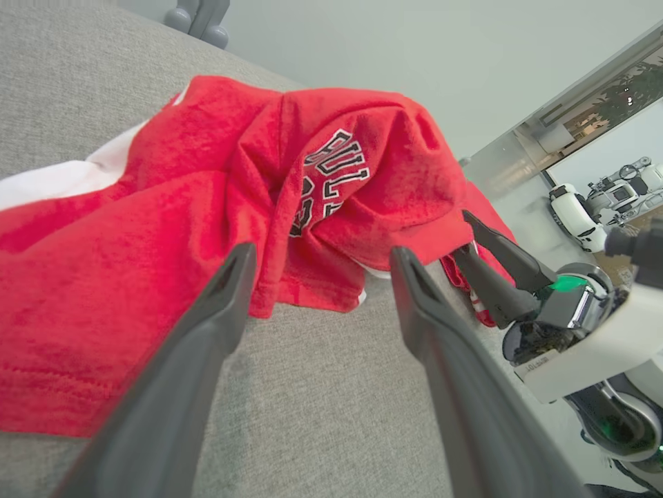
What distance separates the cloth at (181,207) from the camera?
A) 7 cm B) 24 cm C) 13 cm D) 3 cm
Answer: C) 13 cm
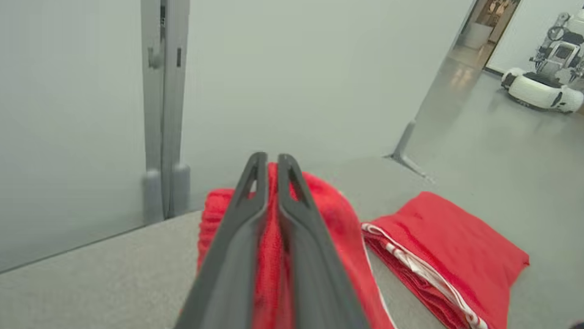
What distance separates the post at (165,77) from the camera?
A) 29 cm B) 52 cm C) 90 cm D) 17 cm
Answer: B) 52 cm
